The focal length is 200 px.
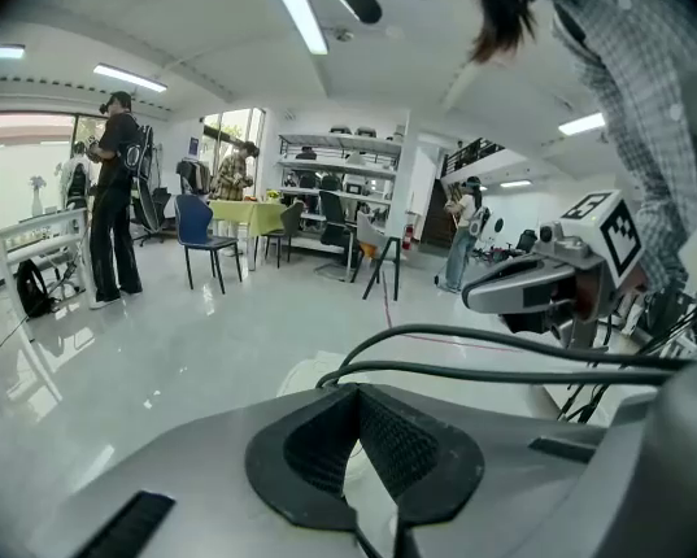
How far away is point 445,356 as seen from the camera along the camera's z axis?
1.218 meters

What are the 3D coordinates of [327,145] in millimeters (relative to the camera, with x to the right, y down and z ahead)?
(-350, -2211, 2945)

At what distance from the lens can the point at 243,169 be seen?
2.340 meters

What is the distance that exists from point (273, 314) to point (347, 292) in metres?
0.815

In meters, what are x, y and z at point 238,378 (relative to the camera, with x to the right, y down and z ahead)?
(-0.541, 0.477, 0.821)

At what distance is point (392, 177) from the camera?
9.091 ft

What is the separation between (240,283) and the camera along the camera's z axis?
70.84 inches

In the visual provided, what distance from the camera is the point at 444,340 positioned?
1.403 metres

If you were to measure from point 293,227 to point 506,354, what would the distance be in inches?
100.58

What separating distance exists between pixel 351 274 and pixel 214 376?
194.9 centimetres

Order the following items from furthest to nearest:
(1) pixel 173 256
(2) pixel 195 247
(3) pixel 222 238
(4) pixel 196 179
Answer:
(4) pixel 196 179, (1) pixel 173 256, (3) pixel 222 238, (2) pixel 195 247

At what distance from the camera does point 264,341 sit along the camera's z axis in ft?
3.638

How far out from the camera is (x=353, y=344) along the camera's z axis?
1.233 m

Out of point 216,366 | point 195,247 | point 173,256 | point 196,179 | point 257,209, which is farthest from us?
point 196,179

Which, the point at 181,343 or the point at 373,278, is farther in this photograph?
the point at 373,278

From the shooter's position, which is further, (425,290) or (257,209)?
(425,290)

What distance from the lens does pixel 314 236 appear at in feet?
11.457

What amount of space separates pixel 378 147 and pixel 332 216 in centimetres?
145.1

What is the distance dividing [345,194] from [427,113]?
1.991m

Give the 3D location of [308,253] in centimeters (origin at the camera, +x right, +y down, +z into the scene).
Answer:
(-65.9, -41.9, 319.3)

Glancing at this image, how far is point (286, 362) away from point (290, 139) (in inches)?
128.24

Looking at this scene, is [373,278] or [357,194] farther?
[357,194]

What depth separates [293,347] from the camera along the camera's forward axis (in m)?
1.117
